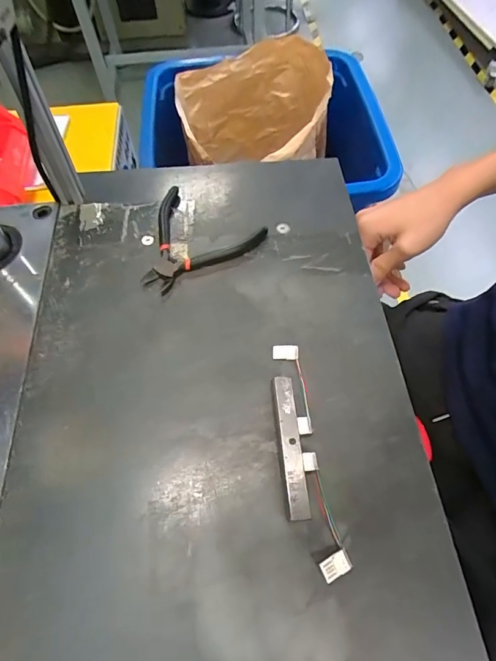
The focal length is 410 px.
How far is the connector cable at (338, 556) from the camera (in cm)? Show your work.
Endpoints: (302, 453), (342, 576)
Actual size: about 8.6 cm
Apparent size = sqrt((342 - 302)^2 + (576 - 453)^2) = 129 px
Depth = focal length * actual size / apparent size = 410 * 8.6 / 129 = 27.3 cm
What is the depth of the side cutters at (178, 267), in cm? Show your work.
Endpoints: (164, 196), (263, 241)
Actual size: about 10.3 cm
Apparent size = sqrt((263 - 164)^2 + (241 - 196)^2) = 109 px
Depth = focal length * actual size / apparent size = 410 * 10.3 / 109 = 38.7 cm
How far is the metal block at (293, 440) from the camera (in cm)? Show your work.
Endpoints: (280, 377), (300, 521)
Actual size: about 10.3 cm
Apparent size = sqrt((300 - 280)^2 + (521 - 377)^2) = 145 px
Depth = focal length * actual size / apparent size = 410 * 10.3 / 145 = 29.1 cm
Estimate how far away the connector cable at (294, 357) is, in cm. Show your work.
Endpoints: (283, 345), (302, 436)
Actual size: about 7.1 cm
Apparent size = sqrt((302 - 283)^2 + (436 - 345)^2) = 93 px
Depth = focal length * actual size / apparent size = 410 * 7.1 / 93 = 31.3 cm
